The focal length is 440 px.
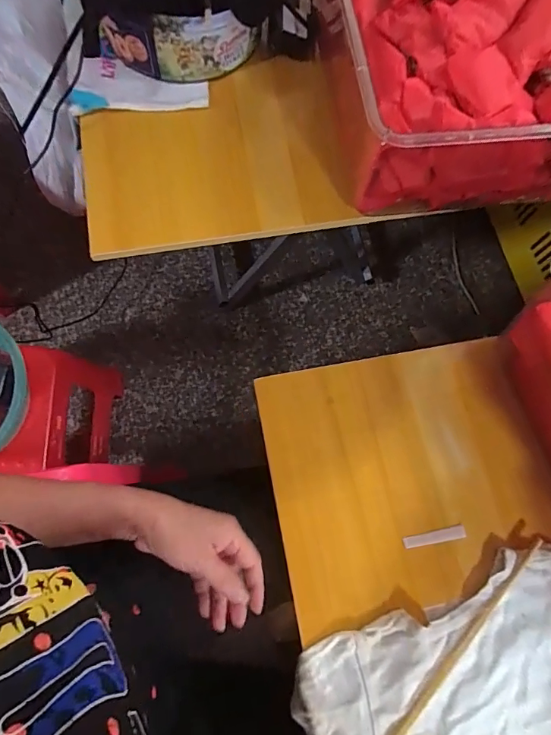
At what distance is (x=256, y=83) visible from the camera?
1.718 ft

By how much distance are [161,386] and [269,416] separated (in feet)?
1.84

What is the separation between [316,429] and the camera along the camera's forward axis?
464 millimetres

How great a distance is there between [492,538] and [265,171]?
0.52 meters

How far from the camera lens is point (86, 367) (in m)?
0.95

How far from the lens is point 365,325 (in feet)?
3.39

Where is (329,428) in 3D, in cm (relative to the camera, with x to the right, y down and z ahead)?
(5.6, 6.3, 46.4)

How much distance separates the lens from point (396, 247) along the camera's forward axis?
3.558 ft

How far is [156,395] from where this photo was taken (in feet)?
3.15

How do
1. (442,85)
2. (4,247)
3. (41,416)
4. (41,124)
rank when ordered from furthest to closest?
(4,247) → (41,124) → (41,416) → (442,85)

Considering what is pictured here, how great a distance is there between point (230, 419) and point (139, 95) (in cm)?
62.3

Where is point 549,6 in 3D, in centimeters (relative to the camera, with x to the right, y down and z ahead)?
(22.2, -29.3, 35.8)

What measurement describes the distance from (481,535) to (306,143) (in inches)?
20.21

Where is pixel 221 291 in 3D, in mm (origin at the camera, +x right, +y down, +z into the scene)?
(-127, -178, 1036)

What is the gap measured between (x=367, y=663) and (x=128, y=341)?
792mm

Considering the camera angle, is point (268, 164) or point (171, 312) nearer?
point (268, 164)

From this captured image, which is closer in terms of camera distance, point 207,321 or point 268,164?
point 268,164

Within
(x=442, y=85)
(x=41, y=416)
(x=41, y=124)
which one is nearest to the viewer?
(x=442, y=85)

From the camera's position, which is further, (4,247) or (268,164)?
(4,247)

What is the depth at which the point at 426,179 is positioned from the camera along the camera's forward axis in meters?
0.40

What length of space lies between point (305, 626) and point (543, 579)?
22.2cm

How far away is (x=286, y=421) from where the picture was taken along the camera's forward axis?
1.522ft

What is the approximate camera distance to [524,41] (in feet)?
1.20
